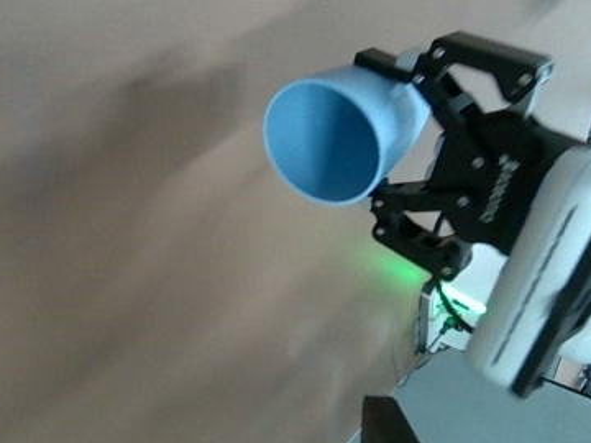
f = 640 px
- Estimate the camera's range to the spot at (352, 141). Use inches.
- Its depth is about 16.8 inches.
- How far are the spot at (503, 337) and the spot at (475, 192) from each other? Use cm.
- Somewhere around 8.6 centimeters.
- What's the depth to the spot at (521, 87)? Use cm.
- Depth: 36.7 centimeters.
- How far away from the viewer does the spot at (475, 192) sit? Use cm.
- The spot at (475, 192) sits about 39.6 centimeters away.
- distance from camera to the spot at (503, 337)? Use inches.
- Its depth is about 14.5 inches.
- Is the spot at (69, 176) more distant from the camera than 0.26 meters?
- yes
